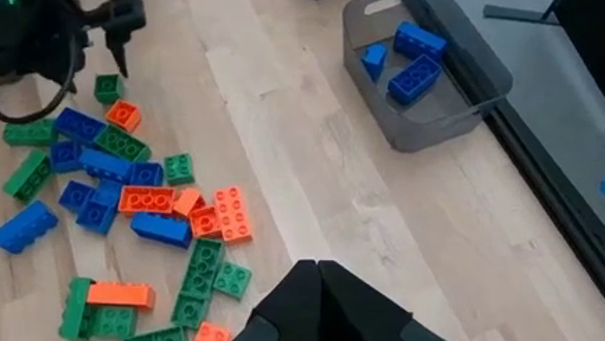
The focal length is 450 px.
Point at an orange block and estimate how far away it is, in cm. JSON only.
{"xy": [110, 292], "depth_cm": 47.8}
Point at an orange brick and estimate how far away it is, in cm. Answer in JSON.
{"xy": [234, 220], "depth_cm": 51.6}
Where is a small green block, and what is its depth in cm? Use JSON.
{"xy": [178, 164], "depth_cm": 55.4}
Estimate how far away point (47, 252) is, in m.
0.530
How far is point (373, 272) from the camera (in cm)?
50.7
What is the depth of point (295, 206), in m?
0.542
